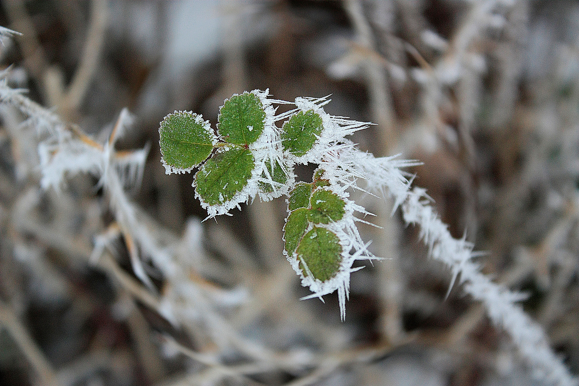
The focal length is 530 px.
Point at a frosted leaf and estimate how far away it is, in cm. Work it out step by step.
Position in the image: (184, 141)
Edge pixels: (176, 172), (193, 112)
Size in pixels = √((193 - 176)² + (172 - 112)²) = 62 px
Real size ≈ 1.7 cm
Distance from the camera = focal length × real size / size in pixels = 530 × 1.7 / 62 = 14.5 cm
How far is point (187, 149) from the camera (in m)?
0.14
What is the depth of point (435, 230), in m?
0.18
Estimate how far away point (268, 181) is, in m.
0.14
